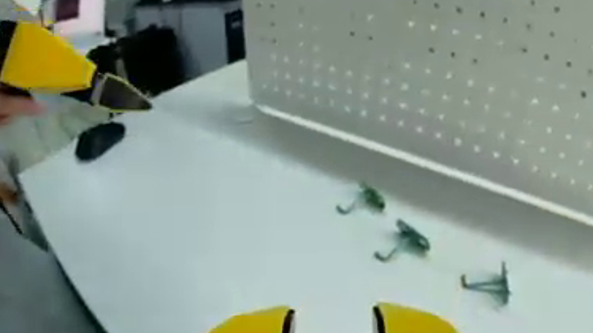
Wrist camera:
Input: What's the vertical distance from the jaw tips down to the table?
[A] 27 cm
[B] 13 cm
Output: B
